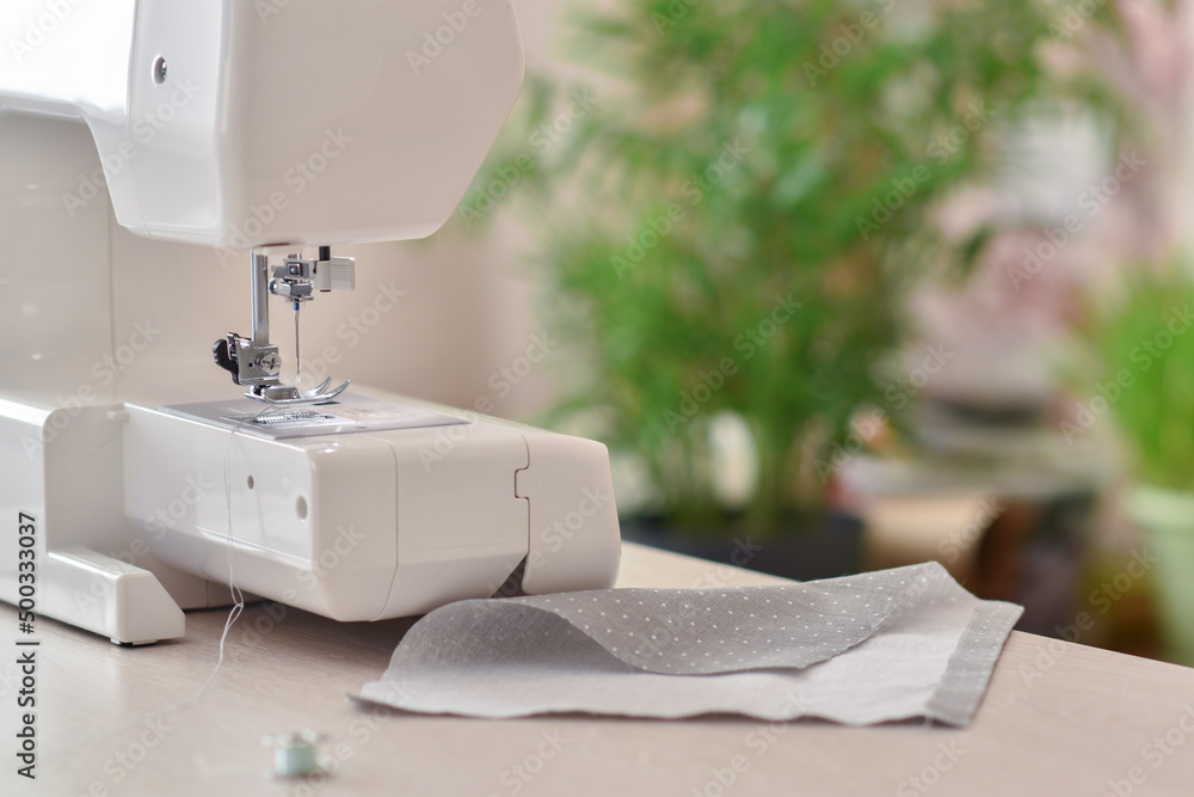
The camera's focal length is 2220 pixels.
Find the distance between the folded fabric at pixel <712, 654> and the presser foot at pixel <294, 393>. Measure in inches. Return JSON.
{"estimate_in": 6.3}
